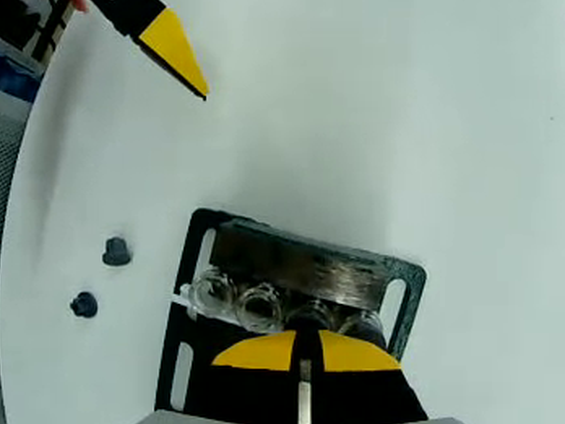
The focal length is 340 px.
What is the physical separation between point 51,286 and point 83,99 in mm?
145

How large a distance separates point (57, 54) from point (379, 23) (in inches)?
10.31

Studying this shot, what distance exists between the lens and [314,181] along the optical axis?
0.641 feet

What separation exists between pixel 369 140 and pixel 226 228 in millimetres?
97

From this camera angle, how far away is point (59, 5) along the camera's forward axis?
1.03m

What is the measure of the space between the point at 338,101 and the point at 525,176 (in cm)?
12.9

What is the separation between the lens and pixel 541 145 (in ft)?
0.58

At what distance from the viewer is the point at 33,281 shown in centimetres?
22.2

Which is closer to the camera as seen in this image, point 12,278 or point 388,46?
point 388,46

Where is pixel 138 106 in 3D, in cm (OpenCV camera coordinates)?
(-9.9, -6.9, 21.3)

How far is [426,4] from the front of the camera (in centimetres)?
18.9

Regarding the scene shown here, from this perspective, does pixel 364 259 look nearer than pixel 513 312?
Yes

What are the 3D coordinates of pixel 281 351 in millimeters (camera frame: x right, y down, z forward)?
(-1, 41, 94)

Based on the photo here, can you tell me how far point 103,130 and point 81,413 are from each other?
22.8 centimetres

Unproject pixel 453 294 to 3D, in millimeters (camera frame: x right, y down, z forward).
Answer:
(100, 51, 182)

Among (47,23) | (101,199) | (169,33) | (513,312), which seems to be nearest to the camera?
(169,33)

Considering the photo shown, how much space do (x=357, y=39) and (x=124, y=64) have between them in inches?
6.58

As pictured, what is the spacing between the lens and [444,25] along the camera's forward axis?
188 millimetres

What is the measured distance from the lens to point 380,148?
0.627 ft

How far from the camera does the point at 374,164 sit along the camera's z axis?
0.627 ft

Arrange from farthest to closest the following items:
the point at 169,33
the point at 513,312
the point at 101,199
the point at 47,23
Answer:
1. the point at 47,23
2. the point at 101,199
3. the point at 513,312
4. the point at 169,33

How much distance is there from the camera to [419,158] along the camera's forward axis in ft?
0.62

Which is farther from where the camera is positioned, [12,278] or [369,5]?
[12,278]
